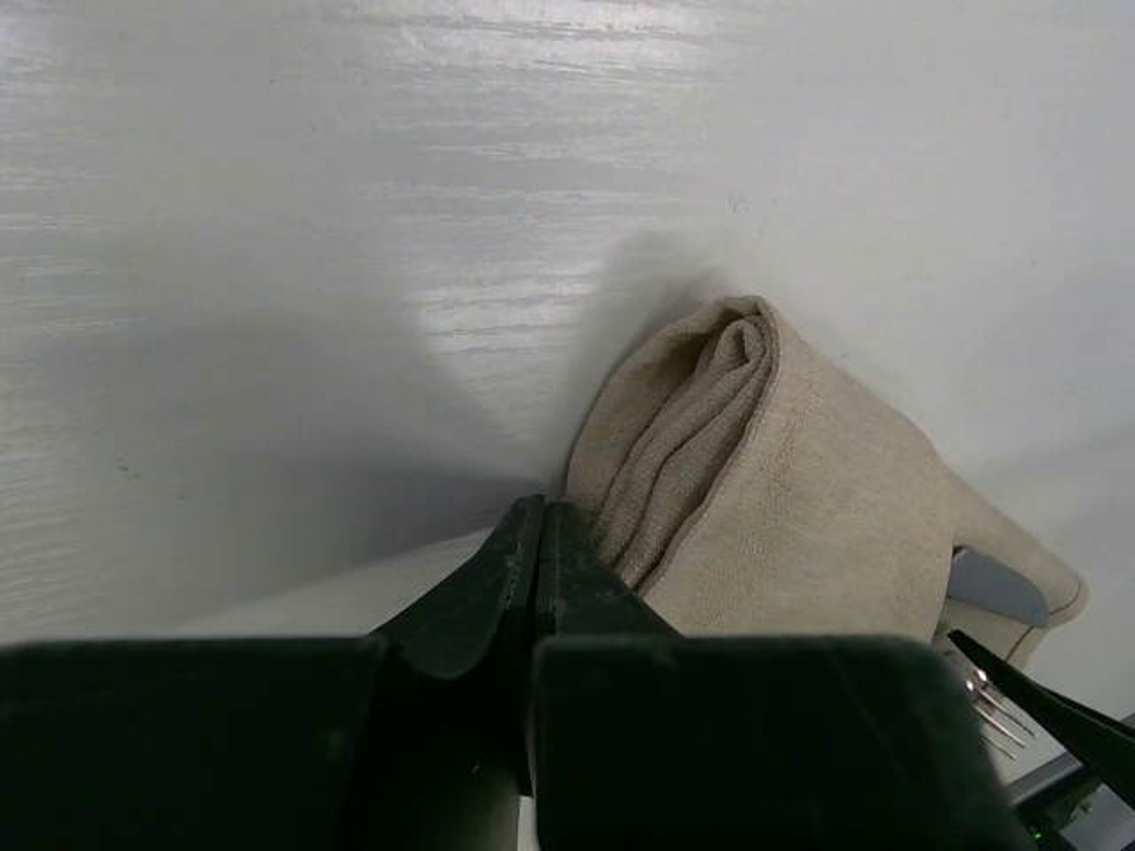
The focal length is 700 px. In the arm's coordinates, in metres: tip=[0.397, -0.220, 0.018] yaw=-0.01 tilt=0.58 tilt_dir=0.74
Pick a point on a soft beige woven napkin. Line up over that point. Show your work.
Soft beige woven napkin: at (751, 488)
Going straight down, the gripper lands at: (545, 510)
Error right in the picture ~ 0.032 m
Error up in the picture ~ 0.012 m
Picture right, in the arm's axes = (cos(yaw), sin(yaw)) = (cos(-0.01), sin(-0.01)) = (1.000, -0.010)
Picture up, in the arm's axes = (-sin(yaw), cos(yaw)) = (0.010, 1.000)
Move = error right * picture right + error up * picture up = 0.032 * (1.000, -0.010) + 0.012 * (0.010, 1.000) = (0.032, 0.012) m
Target = tip + move = (0.397, -0.220) + (0.032, 0.012) = (0.429, -0.208) m
Length of the move = sqrt(0.032**2 + 0.012**2) = 0.034 m
Lined up before moving (within 0.02 m)? 0.034 >= 0.02, so no
